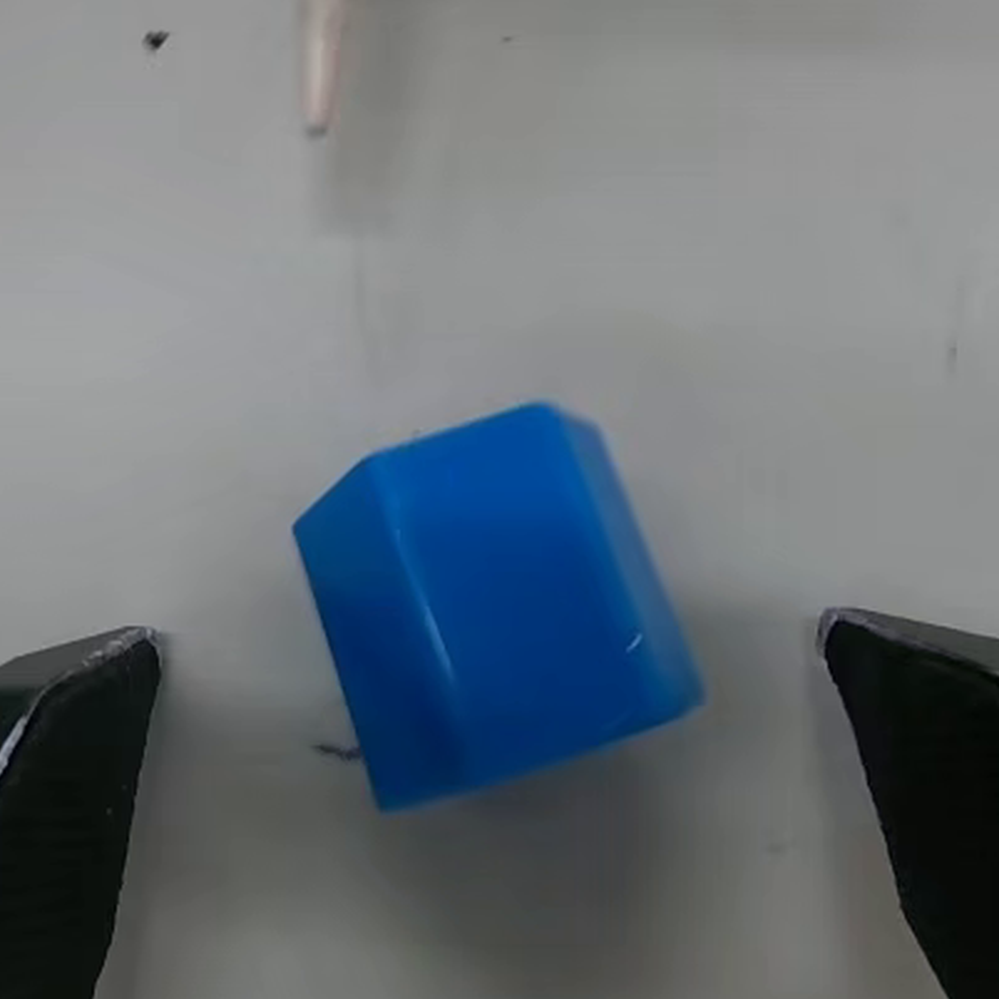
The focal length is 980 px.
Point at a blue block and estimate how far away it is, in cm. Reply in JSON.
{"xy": [495, 602], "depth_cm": 8.1}
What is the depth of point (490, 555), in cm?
8.2
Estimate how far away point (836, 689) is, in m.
0.10
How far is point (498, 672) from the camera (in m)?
0.08
